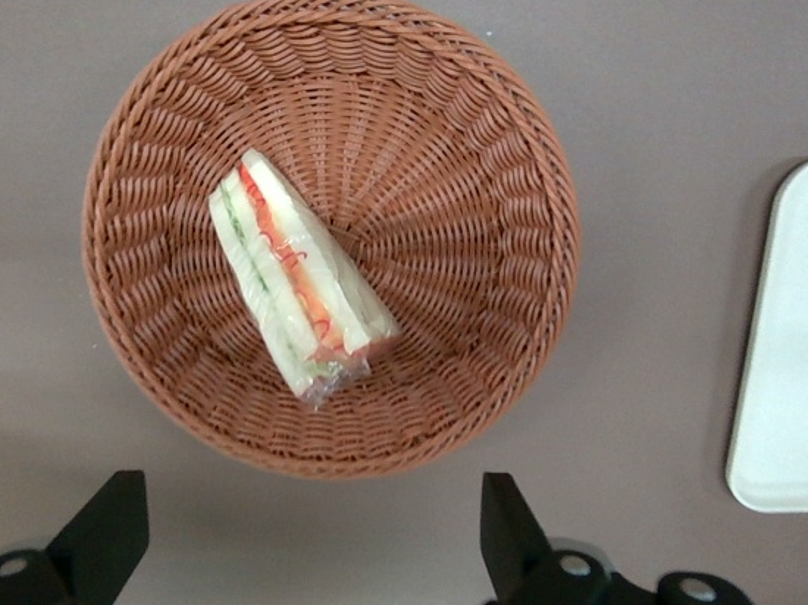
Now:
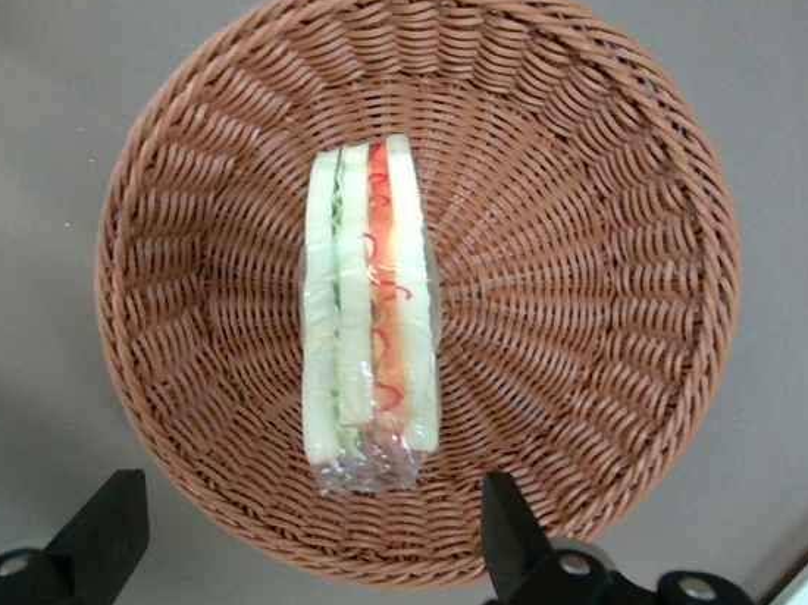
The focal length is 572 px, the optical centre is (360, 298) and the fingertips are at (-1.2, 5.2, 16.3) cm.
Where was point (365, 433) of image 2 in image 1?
[320, 360]
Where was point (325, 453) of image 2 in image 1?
[302, 386]
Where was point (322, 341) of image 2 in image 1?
[267, 317]
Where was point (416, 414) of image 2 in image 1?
[343, 327]
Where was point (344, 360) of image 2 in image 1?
[285, 321]
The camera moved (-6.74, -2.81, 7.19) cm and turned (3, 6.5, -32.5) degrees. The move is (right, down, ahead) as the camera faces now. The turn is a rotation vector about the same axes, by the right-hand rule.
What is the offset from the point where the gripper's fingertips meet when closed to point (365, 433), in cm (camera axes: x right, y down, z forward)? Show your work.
In image 1: (320, 360)
Lens distortion: small
Corrected for the turn = (320, 360) rotated by (-3, -6.5, 32.5) degrees = (221, 340)
Disparity in x = 221 - 365 = -144 px
Pixels from centre = 221 - 360 = -139 px
Depth = (focal length × move right - pixels from centre × move ahead) / disparity = (572 × (-6.74) - (-139) × 7.19) / (-144) = (-3855.28 - (-999.41)) / (-144) = -2855.87 / (-144) = 19.8 cm
Right of the camera = (x - centre x) × depth / focal length = (365 - 360) × 19.8 / 572 = 0.2 cm
Down from the camera = (y - centre y) × depth / focal length = (433 - 298) × 19.8 / 572 = 4.7 cm
Offset = (right, down, depth) - fingertips = (0.2, 4.7, 19.8) - (-1.2, 5.2, 16.3) = (1.4, -0.5, 3.5) cm
Would closing now pinch that exact spot? no
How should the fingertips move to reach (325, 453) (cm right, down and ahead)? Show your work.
In image 1: (302, 386)
Lens distortion: small
Corrected for the turn = (302, 386) rotated by (-3, -6.5, 32.5) degrees = (190, 353)
Disparity in x = 190 - 325 = -135 px
Pixels from centre = 190 - 360 = -170 px
Depth = (focal length × move right - pixels from centre × move ahead) / disparity = (572 × (-6.74) - (-170) × 7.19) / (-135) = (-3855.28 - (-1222.3)) / (-135) = -2632.98 / (-135) = 19.5 cm
Right of the camera = (x - centre x) × depth / focal length = (325 - 360) × 19.5 / 572 = -1.2 cm
Down from the camera = (y - centre y) × depth / focal length = (453 - 298) × 19.5 / 572 = 5.3 cm
Offset = (right, down, depth) - fingertips = (-1.2, 5.3, 19.5) - (-1.2, 5.2, 16.3) = (0.0, 0.1, 3.2) cm
Would closing now pinch that exact spot? no
